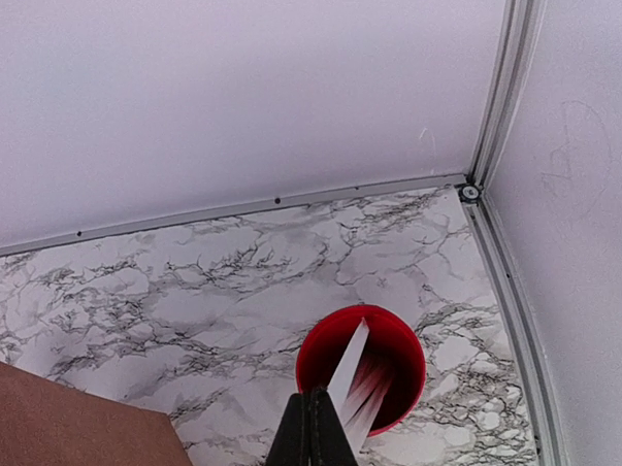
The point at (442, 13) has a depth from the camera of 344 millimeters.
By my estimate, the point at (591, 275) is 308 millimeters from the camera.
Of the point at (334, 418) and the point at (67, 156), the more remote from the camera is the point at (67, 156).
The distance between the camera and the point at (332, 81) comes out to 420 millimeters.
